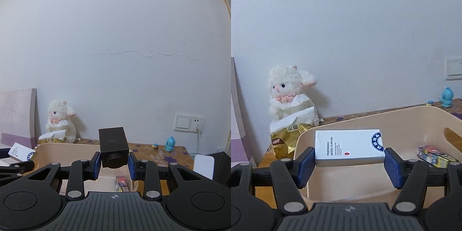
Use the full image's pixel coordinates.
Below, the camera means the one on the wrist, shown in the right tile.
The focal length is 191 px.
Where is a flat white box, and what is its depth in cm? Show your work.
Position in the image: (348, 147)
Edges: (314, 148), (383, 147)
Size in the image = √((383 − 314)² + (148 − 147)²) = 69 px
Real size ≈ 5.3 cm
Distance from the camera = focal length × real size ÷ size in the image = 191 × 5.3 ÷ 69 = 14.7 cm
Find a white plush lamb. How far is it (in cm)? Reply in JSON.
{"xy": [290, 98], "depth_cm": 52.9}
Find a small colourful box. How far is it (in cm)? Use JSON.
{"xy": [437, 158], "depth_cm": 34.8}
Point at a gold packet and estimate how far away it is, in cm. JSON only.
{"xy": [286, 143], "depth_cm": 43.5}
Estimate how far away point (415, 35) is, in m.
0.596
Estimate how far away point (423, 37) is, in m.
0.601
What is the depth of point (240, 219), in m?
0.047
